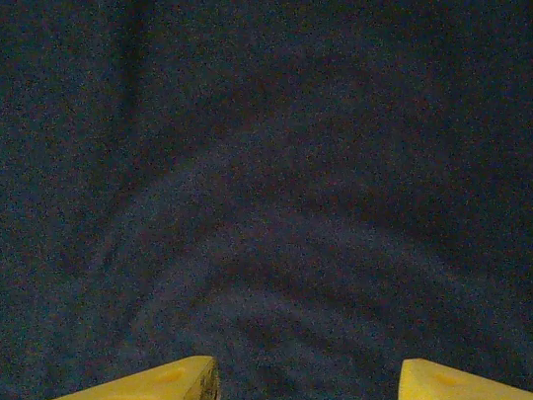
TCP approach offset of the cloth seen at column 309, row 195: 0.071 m
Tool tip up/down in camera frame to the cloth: Up
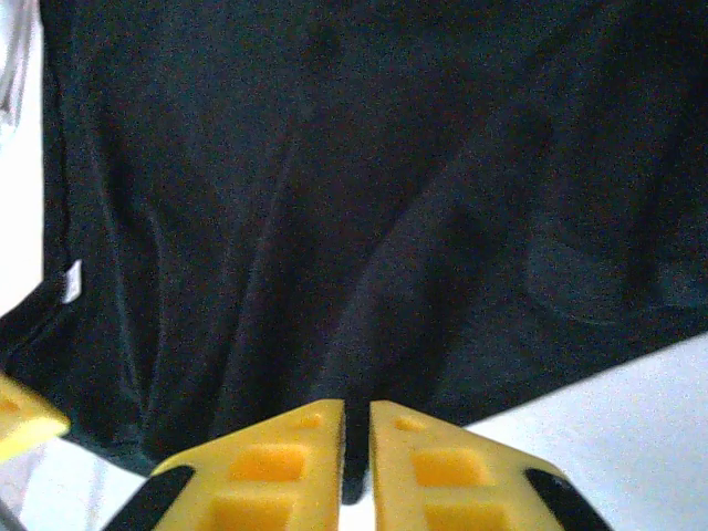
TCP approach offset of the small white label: 0.202 m
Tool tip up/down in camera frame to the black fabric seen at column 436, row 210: Up
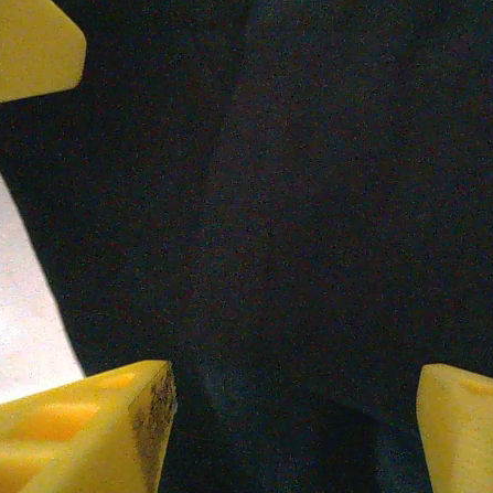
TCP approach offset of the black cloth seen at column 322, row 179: 0.063 m
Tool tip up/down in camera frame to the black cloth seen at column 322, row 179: Up
